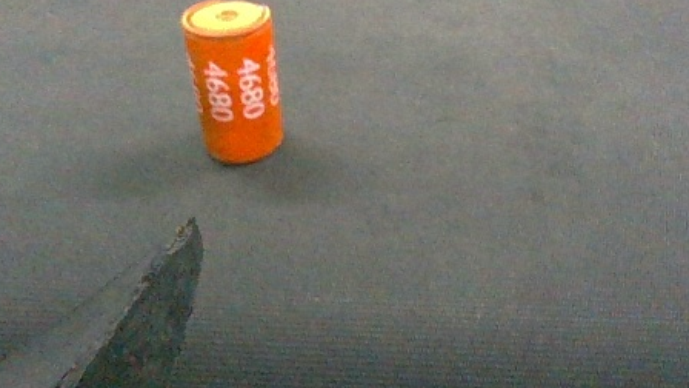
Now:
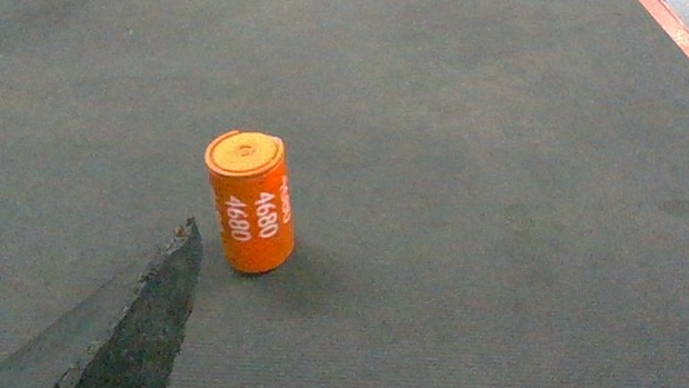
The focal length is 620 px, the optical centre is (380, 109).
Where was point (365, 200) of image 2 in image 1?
[363, 99]
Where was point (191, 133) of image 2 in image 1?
[174, 41]
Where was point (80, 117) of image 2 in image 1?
[54, 28]
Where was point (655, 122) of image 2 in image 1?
[679, 35]
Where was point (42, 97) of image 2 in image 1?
[14, 11]
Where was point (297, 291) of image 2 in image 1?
[286, 180]
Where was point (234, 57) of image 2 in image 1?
out of view
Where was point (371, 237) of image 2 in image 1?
[370, 132]
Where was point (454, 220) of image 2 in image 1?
[462, 117]
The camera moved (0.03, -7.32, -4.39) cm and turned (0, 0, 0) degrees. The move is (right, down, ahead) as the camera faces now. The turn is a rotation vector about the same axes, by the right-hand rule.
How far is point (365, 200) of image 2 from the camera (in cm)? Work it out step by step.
Same point in image 1: (363, 99)
Lens distortion: small
Without the rotation = (363, 99) rotated by (0, 0, 0) degrees = (363, 99)
Disparity in y = 99 - 200 = -101 px
Pixels from centre = 99 - 109 = -10 px
Depth = (focal length * move down - pixels from centre * move ahead) / disparity = (620 * (-7.32) - (-10) * (-4.39)) / (-101) = (-4538.4 - 43.9) / (-101) = -4582.3 / (-101) = 45.4 cm
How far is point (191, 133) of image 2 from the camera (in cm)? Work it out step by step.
Same point in image 1: (174, 41)
Lens distortion: small
Without the rotation = (174, 41) rotated by (0, 0, 0) degrees = (174, 41)
Disparity in y = 41 - 133 = -92 px
Pixels from centre = 41 - 109 = -68 px
Depth = (focal length * move down - pixels from centre * move ahead) / disparity = (620 * (-7.32) - (-68) * (-4.39)) / (-92) = (-4538.4 - 298.52) / (-92) = -4836.92 / (-92) = 52.6 cm
